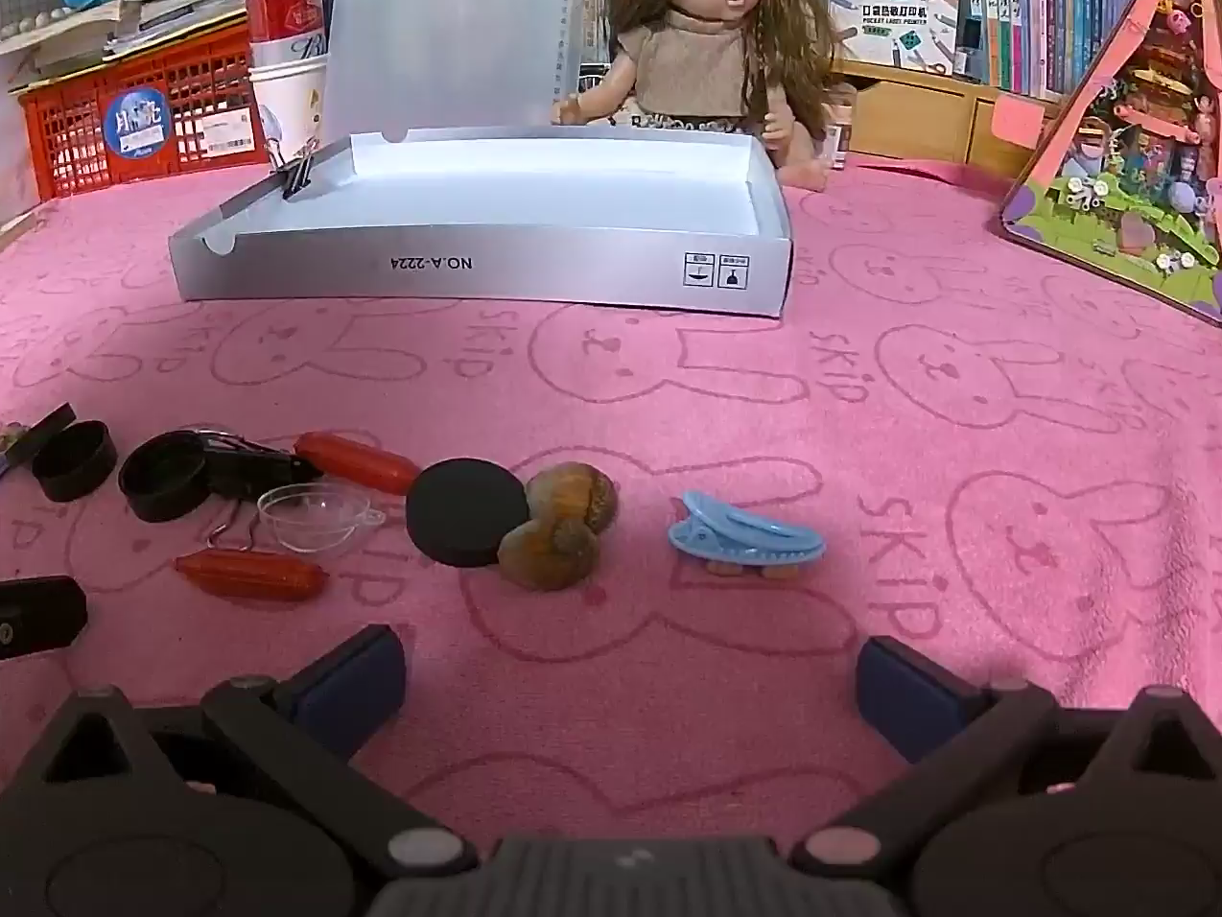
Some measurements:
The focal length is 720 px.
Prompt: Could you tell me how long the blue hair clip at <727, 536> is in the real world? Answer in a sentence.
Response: Based on the photo, the length of the blue hair clip at <727, 536> is estimated at 1.3 inches.

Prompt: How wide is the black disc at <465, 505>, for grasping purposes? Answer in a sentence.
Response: In reality, the black disc at <465, 505> is 1.3 inches wide.

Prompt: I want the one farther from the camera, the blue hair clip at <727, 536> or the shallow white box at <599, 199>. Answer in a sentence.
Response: For the blue hair clip at <727, 536> versus the shallow white box at <599, 199>, the deeper object is the shallow white box.

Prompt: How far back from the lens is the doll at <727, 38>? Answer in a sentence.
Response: The doll at <727, 38> lies at roughly 17.9 inches from the camera.

